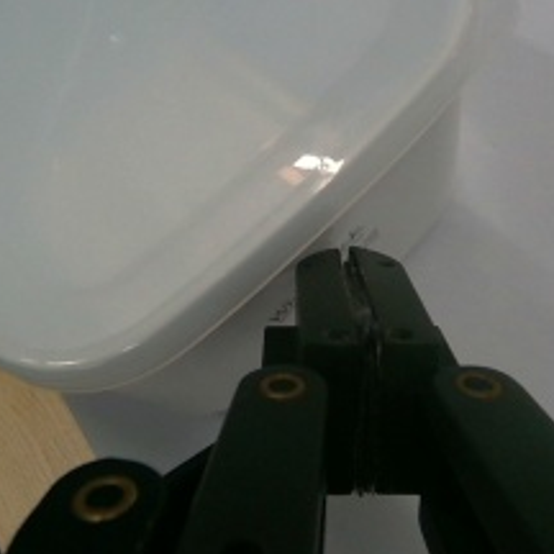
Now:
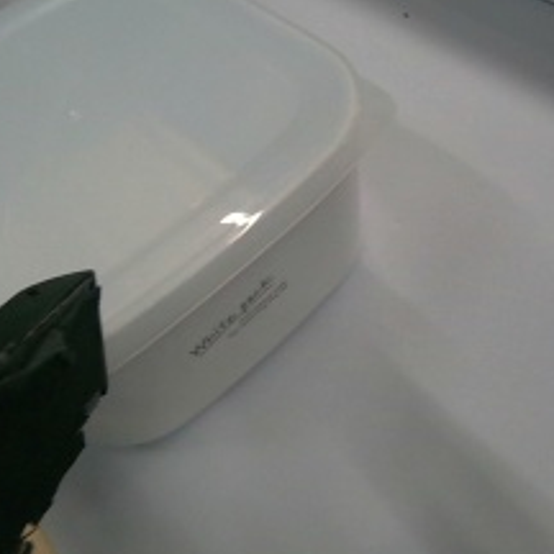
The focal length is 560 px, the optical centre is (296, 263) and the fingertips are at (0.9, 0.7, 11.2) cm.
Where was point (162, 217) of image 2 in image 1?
[229, 162]
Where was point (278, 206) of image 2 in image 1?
[371, 144]
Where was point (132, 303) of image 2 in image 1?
[203, 272]
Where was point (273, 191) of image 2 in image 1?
[363, 124]
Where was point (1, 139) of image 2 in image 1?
[37, 75]
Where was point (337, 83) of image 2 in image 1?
out of view
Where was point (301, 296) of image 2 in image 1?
[394, 241]
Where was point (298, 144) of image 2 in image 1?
[393, 64]
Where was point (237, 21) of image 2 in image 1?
out of view
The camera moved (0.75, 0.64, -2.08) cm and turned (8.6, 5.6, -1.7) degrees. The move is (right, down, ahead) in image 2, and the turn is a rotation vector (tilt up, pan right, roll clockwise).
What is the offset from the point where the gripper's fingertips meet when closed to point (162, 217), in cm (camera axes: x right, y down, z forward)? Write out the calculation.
Match in image 1: (229, 162)
Lens distortion: small
With the camera's turn undone = (229, 162) rotated by (-8.6, -5.6, 1.7) degrees = (176, 243)
Disparity in y = 243 - 217 = 26 px
Pixels from centre = 243 - 263 = -20 px
Depth = (focal length · move down - pixels from centre · move ahead) / disparity = (560 · 0.64 - (-20) · (-2.08)) / 26 = (358.4 - 41.6) / 26 = 316.8 / 26 = 12.2 cm
Right of the camera = (x - centre x) · depth / focal length = (162 - 296) · 12.2 / 560 = -2.9 cm
Down from the camera = (y - centre y) · depth / focal length = (217 - 263) · 12.2 / 560 = -1.0 cm
Offset = (right, down, depth) - fingertips = (-2.9, -1.0, 12.2) - (0.9, 0.7, 11.2) = (-3.8, -1.7, 1.0) cm
Between the fingers? maybe
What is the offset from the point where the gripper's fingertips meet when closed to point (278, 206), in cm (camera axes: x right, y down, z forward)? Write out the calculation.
Match in image 1: (371, 144)
Lens distortion: small
With the camera's turn undone = (371, 144) rotated by (-8.6, -5.6, 1.7) degrees = (317, 232)
Disparity in x = 317 - 278 = 39 px
Pixels from centre = 317 - 296 = 21 px
Depth = (focal length · move right - pixels from centre · move ahead) / disparity = (560 · 0.75 - 21 · (-2.08)) / 39 = (420 - (-43.68)) / 39 = 463.68 / 39 = 11.9 cm
Right of the camera = (x - centre x) · depth / focal length = (278 - 296) · 11.9 / 560 = -0.4 cm
Down from the camera = (y - centre y) · depth / focal length = (206 - 263) · 11.9 / 560 = -1.2 cm
Offset = (right, down, depth) - fingertips = (-0.4, -1.2, 11.9) - (0.9, 0.7, 11.2) = (-1.3, -1.9, 0.7) cm
Between the fingers? maybe
